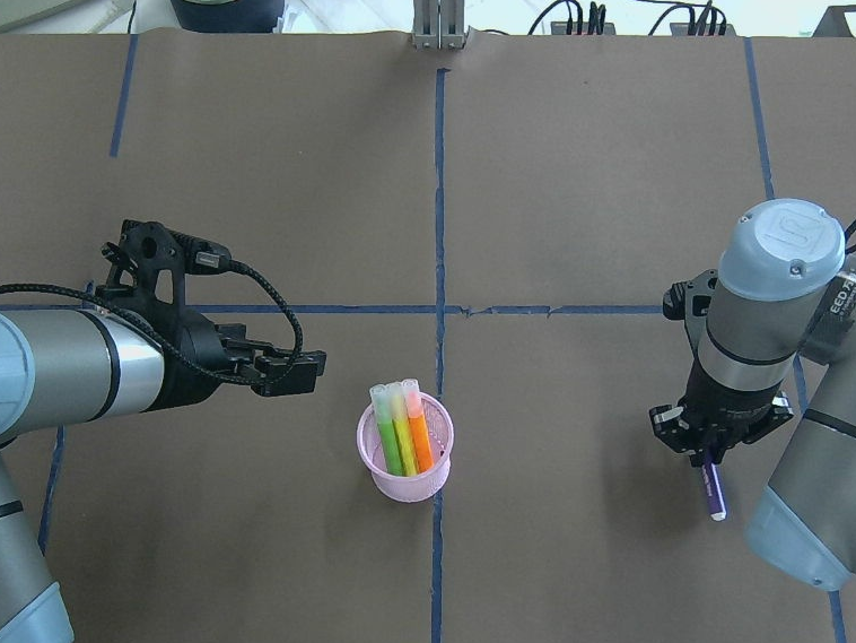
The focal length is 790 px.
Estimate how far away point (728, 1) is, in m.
1.198
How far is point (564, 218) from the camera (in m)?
0.940
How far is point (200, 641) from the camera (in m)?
0.766
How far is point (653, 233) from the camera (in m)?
0.937
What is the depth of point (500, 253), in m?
0.928
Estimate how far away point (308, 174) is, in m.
0.965
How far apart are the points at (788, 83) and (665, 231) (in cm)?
28.7
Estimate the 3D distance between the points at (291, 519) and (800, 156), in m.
0.747
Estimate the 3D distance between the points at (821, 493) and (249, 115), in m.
0.801
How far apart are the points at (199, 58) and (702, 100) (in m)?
0.651
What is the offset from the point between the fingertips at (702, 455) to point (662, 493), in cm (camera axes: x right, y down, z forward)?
-4.4, 3.9, -0.5
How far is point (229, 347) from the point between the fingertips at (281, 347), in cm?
9.4
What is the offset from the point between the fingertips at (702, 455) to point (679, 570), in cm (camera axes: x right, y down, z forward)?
-3.4, 11.3, -3.2
